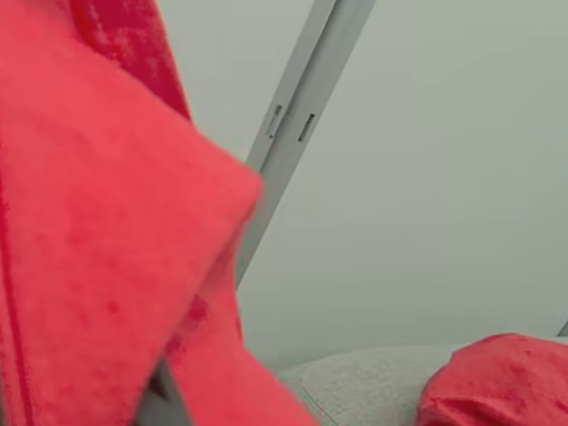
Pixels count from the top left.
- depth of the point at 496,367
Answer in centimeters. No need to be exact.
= 57
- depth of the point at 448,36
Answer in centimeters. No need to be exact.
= 92
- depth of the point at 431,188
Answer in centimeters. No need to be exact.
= 105
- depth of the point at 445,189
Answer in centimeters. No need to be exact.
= 107
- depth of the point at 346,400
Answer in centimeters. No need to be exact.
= 60
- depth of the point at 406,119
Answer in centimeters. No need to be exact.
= 94
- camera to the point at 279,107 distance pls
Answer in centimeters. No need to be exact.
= 80
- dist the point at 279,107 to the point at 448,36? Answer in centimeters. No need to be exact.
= 23
